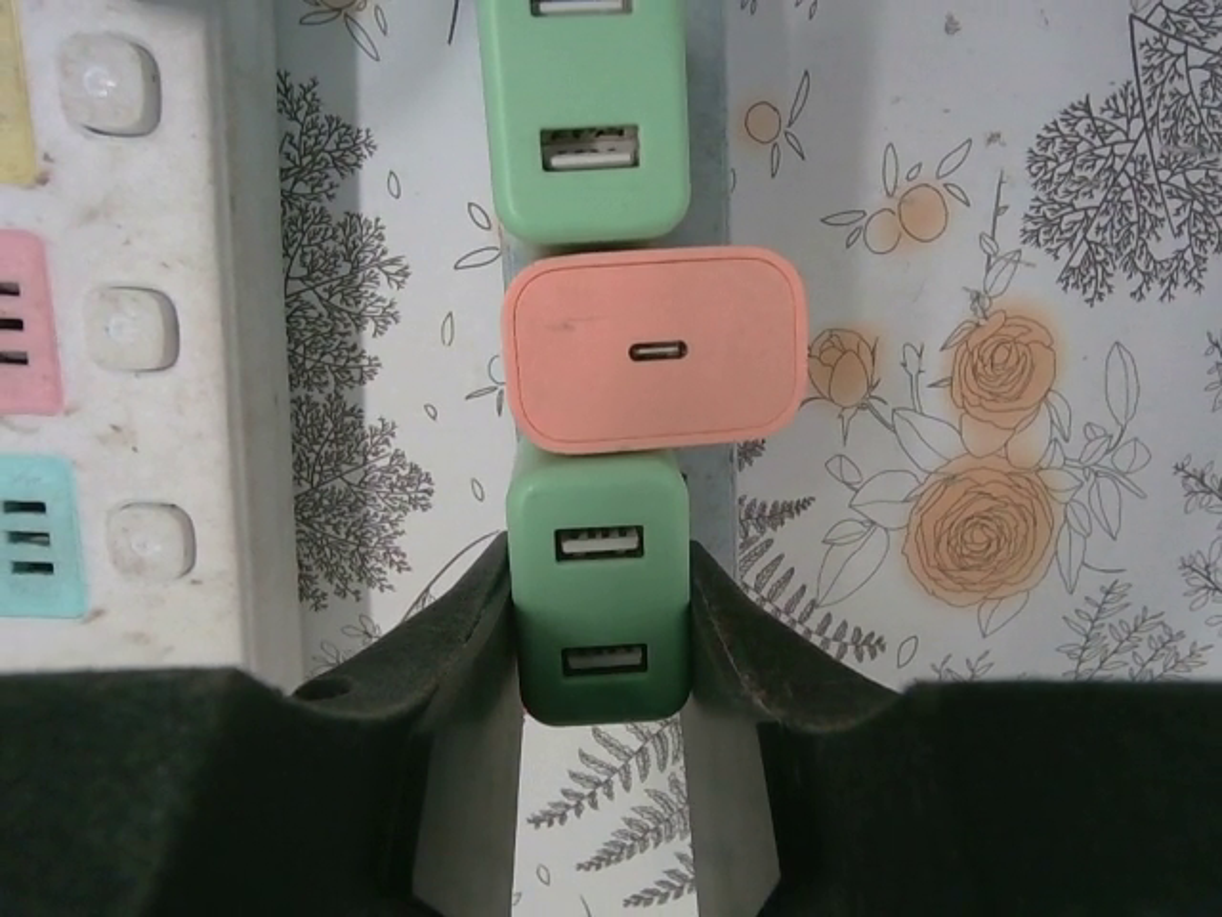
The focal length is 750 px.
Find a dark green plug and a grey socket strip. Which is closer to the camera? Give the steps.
Dark green plug: pixel (602, 501), depth ~ 10.8 cm
Grey socket strip: pixel (711, 230), depth ~ 16.9 cm
Compare the depths: 10.8 < 16.9
Closer: dark green plug
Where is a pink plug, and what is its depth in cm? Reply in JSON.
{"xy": [653, 352], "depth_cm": 10.7}
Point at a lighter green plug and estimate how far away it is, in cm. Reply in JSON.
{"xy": [583, 115], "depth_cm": 9.5}
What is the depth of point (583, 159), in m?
0.097
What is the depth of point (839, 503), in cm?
18.6
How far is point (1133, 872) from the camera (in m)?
0.029
